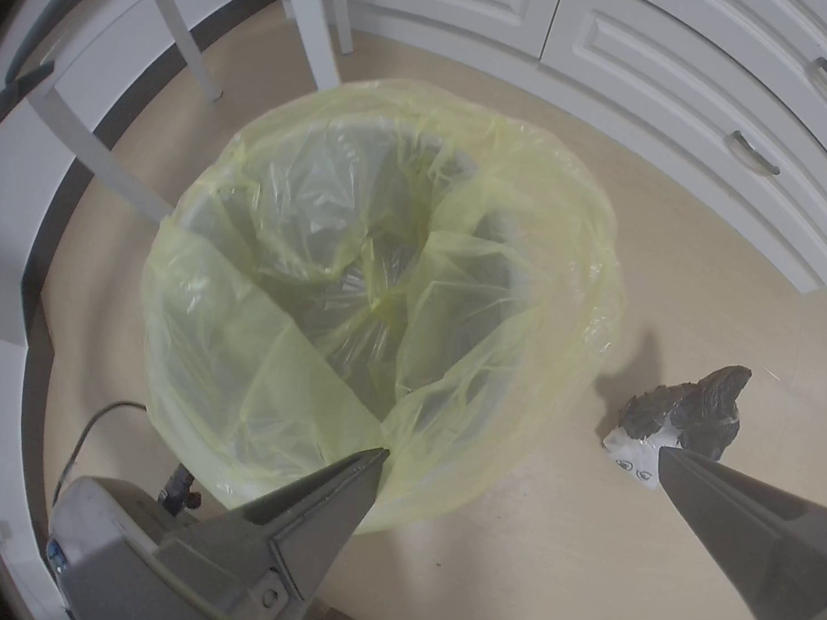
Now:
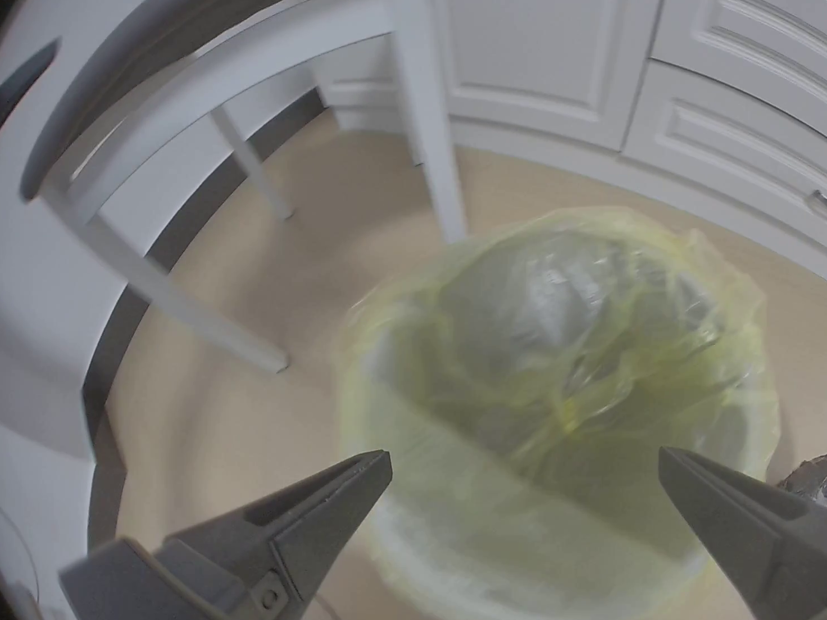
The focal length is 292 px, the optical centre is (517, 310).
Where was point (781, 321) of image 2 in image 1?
[674, 254]
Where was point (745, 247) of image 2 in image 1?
[656, 178]
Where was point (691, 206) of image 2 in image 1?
[606, 126]
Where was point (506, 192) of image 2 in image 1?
[420, 86]
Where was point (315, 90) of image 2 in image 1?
out of view
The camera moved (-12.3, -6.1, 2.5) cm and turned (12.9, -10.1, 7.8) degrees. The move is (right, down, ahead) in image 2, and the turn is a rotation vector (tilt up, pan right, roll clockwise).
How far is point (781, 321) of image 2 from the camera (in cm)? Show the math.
Match in image 1: (674, 254)
Lens distortion: too large to triangulate
Estimated depth ≈ 41.5 cm
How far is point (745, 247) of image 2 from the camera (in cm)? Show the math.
Match in image 1: (656, 178)
Lens distortion: too large to triangulate
Estimated depth ≈ 48.7 cm
